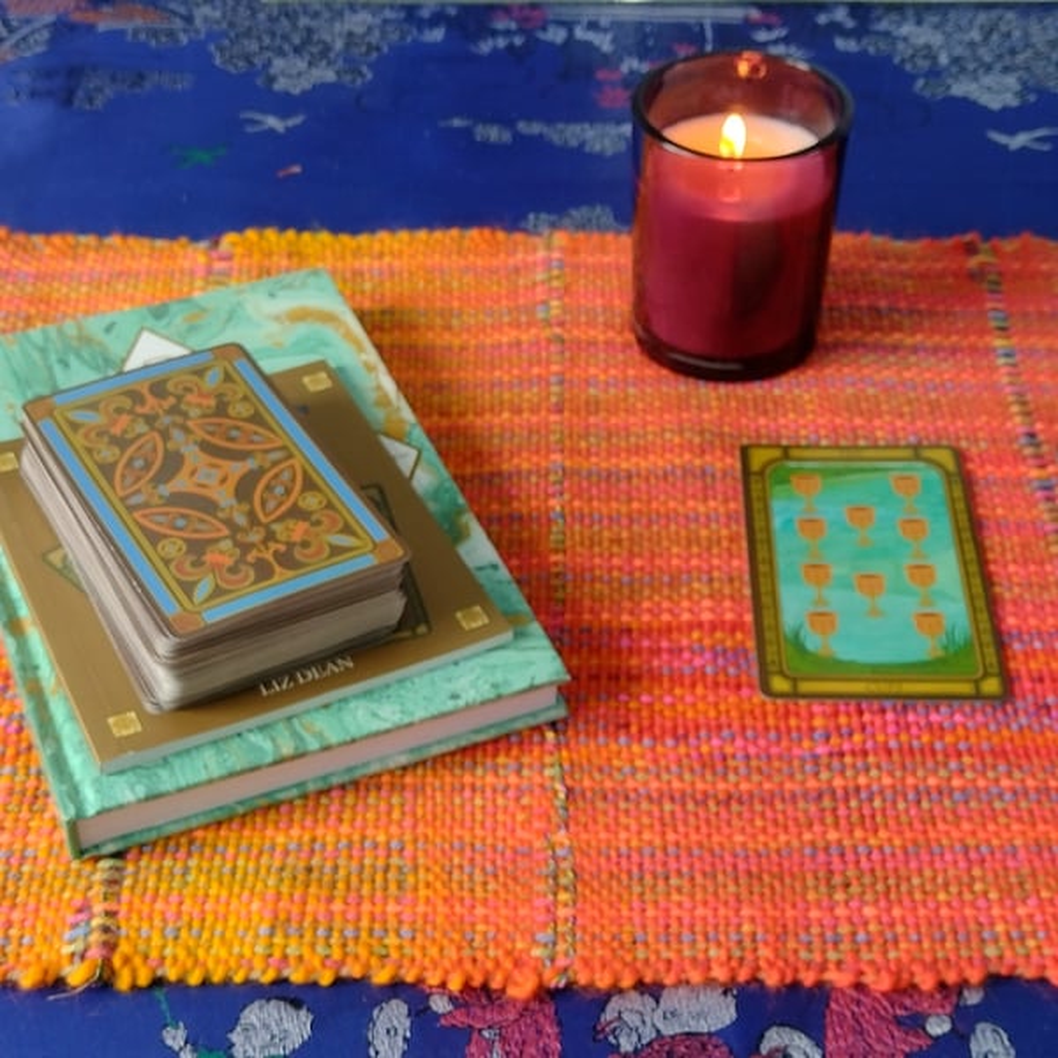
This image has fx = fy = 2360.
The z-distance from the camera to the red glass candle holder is 75.1 centimetres.
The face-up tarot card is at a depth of 72.4 centimetres.
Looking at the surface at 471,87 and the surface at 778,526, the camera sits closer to the surface at 778,526.
